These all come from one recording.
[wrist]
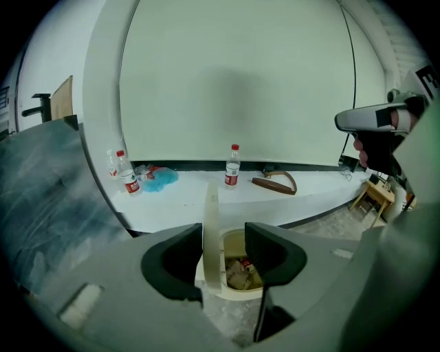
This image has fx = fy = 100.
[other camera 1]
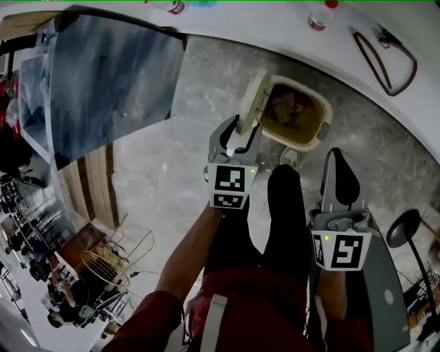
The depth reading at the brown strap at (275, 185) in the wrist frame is 54.0 cm.
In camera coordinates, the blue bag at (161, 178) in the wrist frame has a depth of 53.2 cm.
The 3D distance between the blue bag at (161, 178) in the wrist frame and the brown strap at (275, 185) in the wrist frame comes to 63.3 cm.
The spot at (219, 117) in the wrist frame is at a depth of 45.6 cm.
